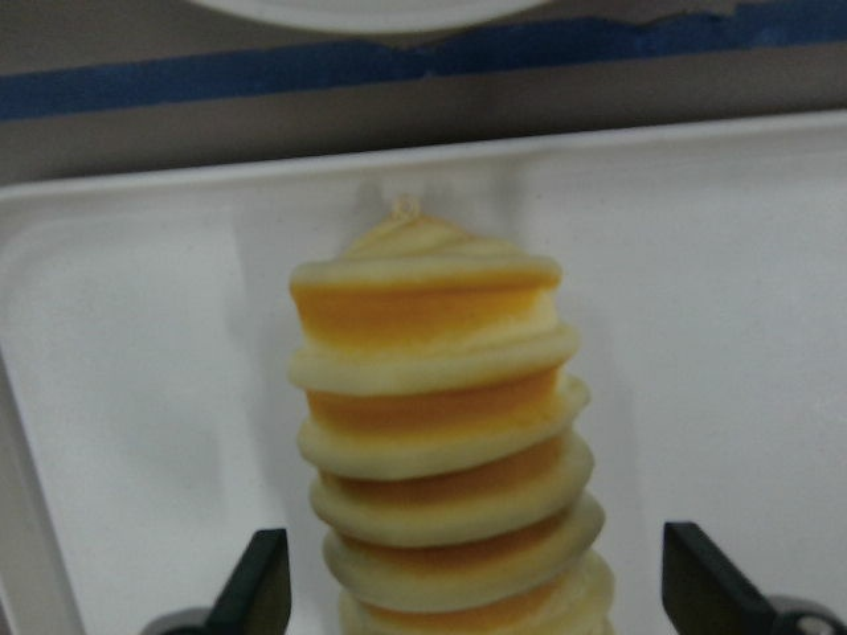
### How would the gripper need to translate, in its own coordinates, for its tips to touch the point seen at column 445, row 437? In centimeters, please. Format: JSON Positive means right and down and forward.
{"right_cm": -0.8, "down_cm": -3.9, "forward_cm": -3.8}

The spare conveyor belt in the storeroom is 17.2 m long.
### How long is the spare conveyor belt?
The spare conveyor belt is 17.2 m long.

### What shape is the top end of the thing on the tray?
It tapers to a blunt point with a tiny loop at the tip.

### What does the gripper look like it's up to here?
It looks like it's lining up to grasp the item between its open fingers.

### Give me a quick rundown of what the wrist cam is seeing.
A yellow and orange ridged object with a spiral look lies on a white tray, with its lower end cut off by the frame. Two dark gripper fingers come in at the bottom corners, one on each side of it. Beyond the tray there's a grey surface with a strip of blue tape and the edge of another white item.

